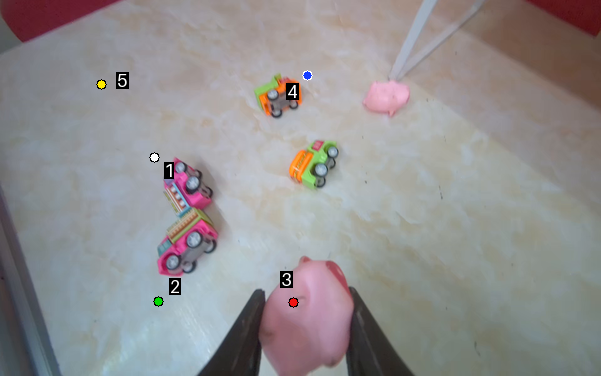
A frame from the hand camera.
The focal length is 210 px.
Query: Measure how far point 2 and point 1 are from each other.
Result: 13.9 centimeters
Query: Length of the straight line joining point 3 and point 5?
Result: 35.8 centimeters
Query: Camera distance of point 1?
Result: 23.5 centimeters
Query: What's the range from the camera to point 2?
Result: 18.4 centimeters
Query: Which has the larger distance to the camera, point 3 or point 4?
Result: Point 4
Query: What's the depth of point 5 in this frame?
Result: 27.3 centimeters
